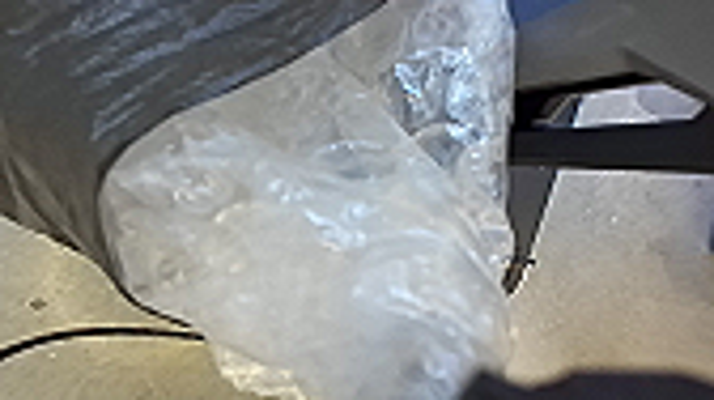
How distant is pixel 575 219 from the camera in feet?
3.355

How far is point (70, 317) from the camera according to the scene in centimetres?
59.1

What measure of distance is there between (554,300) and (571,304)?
0.065 metres

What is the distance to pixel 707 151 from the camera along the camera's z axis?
168 millimetres

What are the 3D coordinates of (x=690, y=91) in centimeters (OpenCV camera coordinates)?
(14.0, -4.6, 16.2)

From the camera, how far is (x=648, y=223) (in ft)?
3.686

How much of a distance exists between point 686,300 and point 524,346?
0.660 m

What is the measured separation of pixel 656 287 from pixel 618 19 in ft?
4.275

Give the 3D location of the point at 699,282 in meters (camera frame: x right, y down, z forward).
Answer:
(1.108, 0.267, 1.246)

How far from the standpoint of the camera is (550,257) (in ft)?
3.288

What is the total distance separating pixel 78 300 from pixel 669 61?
74.0 centimetres

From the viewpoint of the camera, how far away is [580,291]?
1048mm

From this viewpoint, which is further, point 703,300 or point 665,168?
point 703,300

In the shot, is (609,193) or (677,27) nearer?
(677,27)

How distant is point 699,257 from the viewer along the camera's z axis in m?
1.228

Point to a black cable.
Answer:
(108,329)

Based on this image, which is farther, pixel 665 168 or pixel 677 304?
pixel 677 304

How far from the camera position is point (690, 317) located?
125.3 cm
